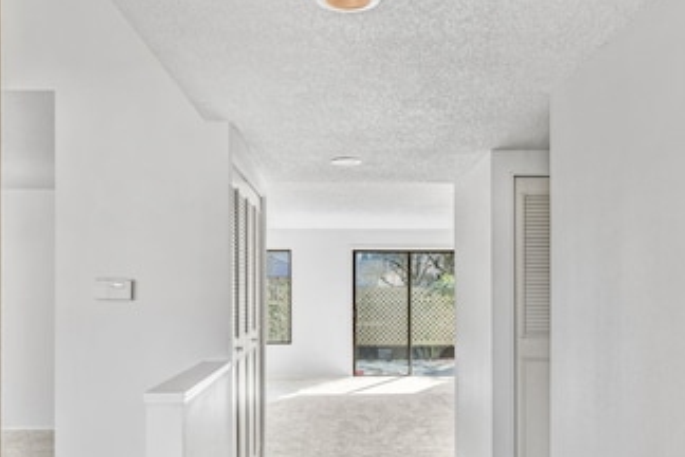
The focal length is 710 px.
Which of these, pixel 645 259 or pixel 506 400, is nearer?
pixel 645 259

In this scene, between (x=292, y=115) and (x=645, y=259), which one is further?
(x=292, y=115)

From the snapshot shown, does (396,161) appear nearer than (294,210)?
Yes

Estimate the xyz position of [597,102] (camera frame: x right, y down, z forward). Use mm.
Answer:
(865, -420, 2415)

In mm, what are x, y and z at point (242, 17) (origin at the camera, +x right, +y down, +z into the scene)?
(-303, -633, 2233)

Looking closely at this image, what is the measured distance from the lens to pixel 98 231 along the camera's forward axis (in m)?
3.52

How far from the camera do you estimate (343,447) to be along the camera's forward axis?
18.4 feet

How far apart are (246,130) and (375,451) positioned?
299cm

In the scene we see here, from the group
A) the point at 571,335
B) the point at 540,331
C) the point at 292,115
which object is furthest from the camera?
the point at 540,331

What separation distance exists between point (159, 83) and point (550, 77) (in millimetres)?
1876

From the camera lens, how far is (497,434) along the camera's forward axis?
3898 mm

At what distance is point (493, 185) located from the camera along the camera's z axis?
4.09m

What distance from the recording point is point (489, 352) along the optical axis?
13.3ft

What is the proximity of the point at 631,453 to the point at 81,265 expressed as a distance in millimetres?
2653

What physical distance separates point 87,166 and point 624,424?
272 centimetres

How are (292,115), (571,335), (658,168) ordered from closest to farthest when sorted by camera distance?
(658,168), (571,335), (292,115)

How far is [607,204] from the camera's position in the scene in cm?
229

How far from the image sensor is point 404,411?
7.26 m

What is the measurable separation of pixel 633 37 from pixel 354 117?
1.48 meters

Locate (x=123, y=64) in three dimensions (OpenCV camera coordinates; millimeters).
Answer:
(-1063, -787, 3570)

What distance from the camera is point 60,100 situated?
3580mm

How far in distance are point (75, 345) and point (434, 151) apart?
2220 mm

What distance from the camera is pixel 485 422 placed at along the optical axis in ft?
13.5
